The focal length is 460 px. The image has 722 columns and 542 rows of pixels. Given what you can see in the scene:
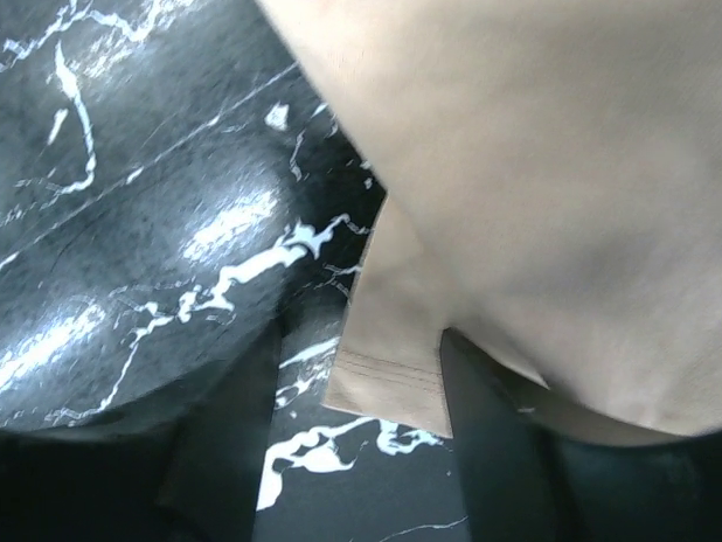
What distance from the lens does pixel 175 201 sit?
0.138m

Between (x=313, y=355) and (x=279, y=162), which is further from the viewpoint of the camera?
(x=313, y=355)

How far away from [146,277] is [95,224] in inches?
0.87

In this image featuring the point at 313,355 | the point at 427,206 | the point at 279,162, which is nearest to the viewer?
the point at 427,206

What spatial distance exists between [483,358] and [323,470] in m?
0.096

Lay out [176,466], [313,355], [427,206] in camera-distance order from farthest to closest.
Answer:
[313,355] → [427,206] → [176,466]

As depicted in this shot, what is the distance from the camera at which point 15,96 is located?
0.129m

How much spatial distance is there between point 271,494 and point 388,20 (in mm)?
172

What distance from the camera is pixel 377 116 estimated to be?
0.103 metres

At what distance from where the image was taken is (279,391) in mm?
163

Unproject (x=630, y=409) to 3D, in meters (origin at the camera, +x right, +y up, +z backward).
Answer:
(0.071, -0.037, -0.119)

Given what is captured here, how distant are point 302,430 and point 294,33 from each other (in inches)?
5.15

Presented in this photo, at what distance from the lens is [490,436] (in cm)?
9.0

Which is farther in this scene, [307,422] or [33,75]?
[307,422]

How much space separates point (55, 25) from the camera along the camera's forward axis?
0.121m

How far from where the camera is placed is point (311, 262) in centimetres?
14.3

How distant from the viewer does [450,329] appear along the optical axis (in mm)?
139

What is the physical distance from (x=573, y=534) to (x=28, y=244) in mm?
166

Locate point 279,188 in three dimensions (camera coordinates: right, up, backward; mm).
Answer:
(-24, 24, -135)

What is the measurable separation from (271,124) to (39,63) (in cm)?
6.6

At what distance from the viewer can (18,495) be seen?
0.136ft

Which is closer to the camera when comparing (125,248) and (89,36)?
(89,36)

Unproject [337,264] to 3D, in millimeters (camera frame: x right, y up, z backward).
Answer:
(-7, 2, -143)
